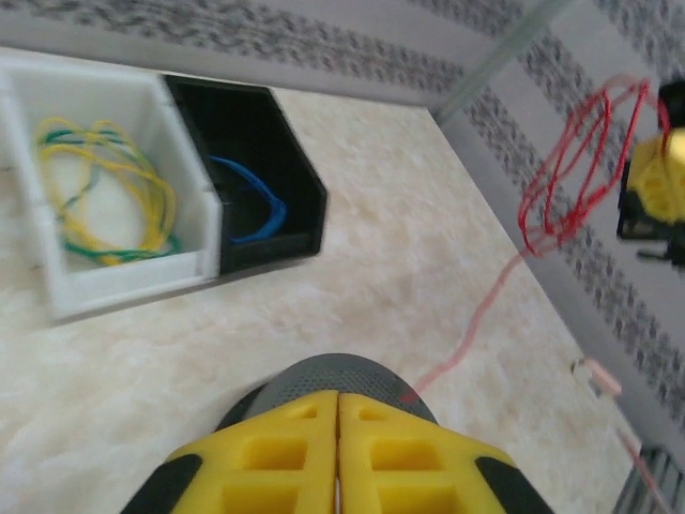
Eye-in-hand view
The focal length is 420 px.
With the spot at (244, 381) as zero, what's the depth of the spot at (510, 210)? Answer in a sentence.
My estimate is 18.5 inches.
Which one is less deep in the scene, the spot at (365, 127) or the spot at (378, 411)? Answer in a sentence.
The spot at (378, 411) is closer.
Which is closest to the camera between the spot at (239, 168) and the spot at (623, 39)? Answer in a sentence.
That would be the spot at (239, 168).
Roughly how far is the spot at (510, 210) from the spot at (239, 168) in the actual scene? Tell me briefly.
Close to 22.8 inches.
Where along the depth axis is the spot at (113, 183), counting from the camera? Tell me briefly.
14.7 inches from the camera.
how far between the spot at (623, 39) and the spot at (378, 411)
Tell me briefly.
About 32.2 inches, straight-line.
